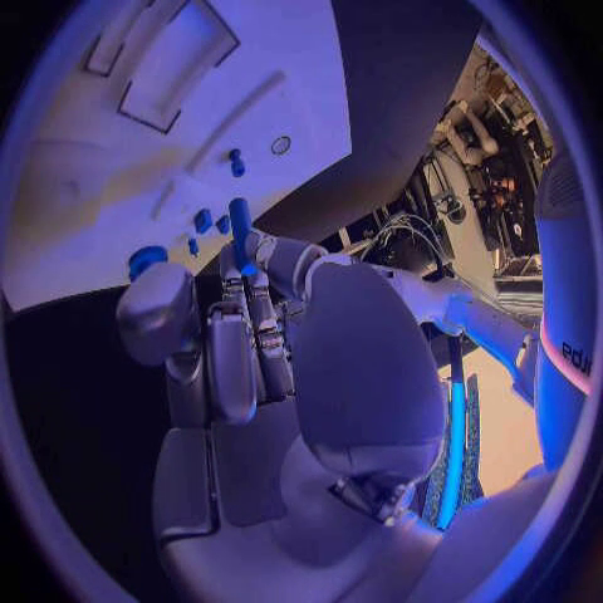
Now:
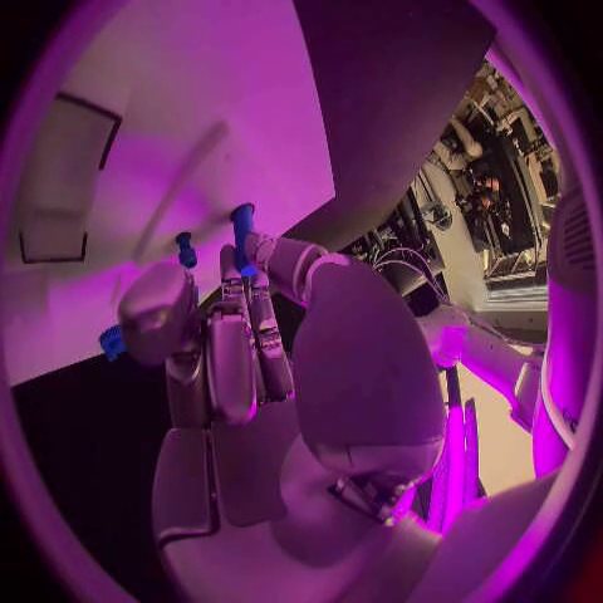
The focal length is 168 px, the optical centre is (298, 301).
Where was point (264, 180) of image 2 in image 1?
[299, 122]
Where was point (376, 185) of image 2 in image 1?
[387, 151]
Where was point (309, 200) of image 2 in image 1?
[330, 152]
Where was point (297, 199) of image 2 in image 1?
[320, 147]
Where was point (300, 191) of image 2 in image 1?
[324, 141]
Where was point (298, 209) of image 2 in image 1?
[320, 158]
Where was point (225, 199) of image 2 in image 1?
[270, 130]
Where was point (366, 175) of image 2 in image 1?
[377, 138]
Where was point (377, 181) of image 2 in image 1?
[388, 148]
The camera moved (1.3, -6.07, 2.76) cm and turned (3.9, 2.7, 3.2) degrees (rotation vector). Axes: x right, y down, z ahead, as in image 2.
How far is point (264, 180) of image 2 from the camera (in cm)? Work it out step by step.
Match in image 1: (299, 122)
Lens distortion: too large to triangulate
Estimated depth ≈ 11.7 cm
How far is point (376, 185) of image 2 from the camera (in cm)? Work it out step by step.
Match in image 1: (387, 151)
Lens distortion: too large to triangulate
Estimated depth ≈ 23.2 cm
